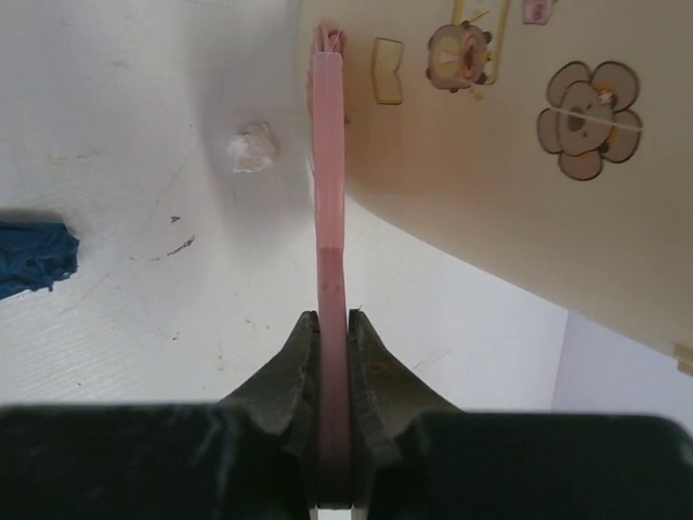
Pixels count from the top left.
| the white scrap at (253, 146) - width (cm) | 3 |
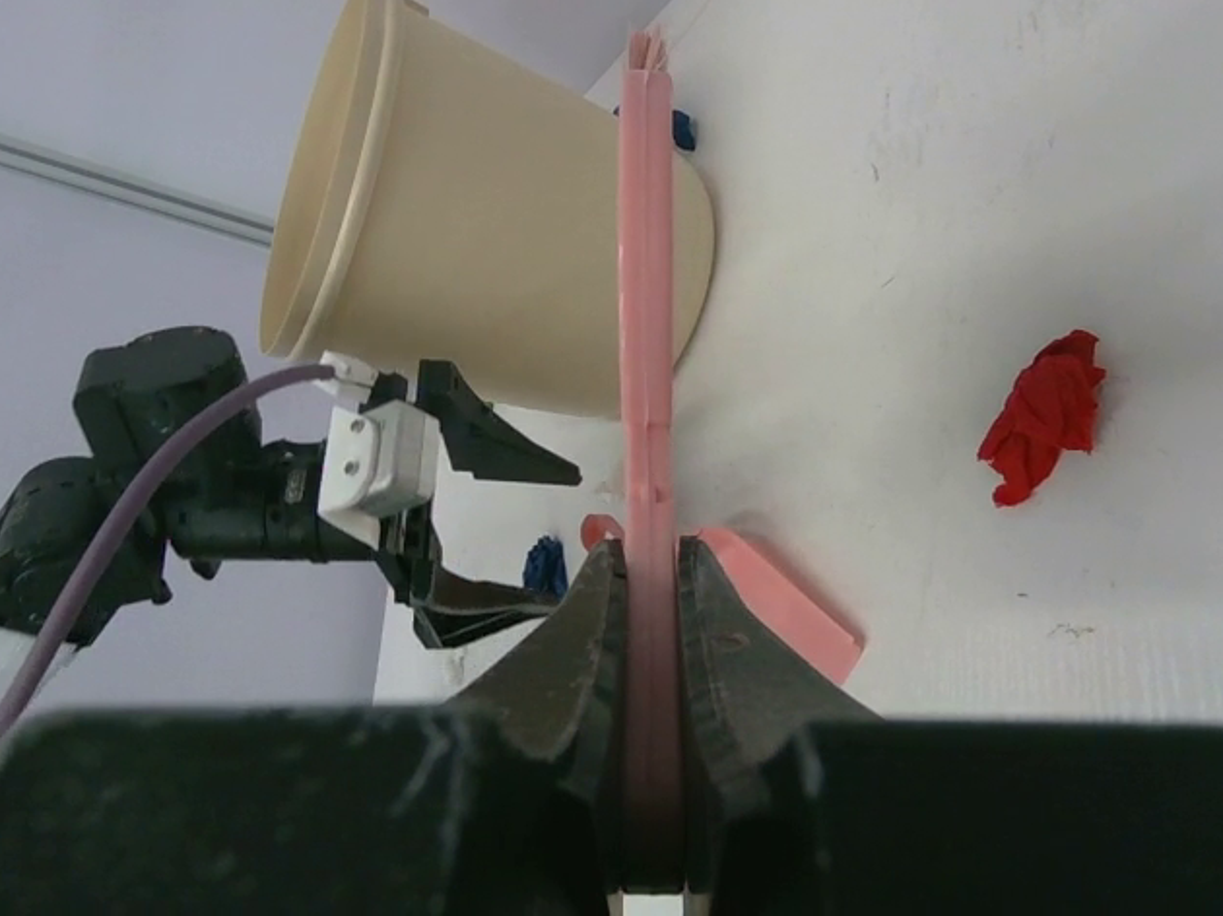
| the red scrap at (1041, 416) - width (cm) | 4 |
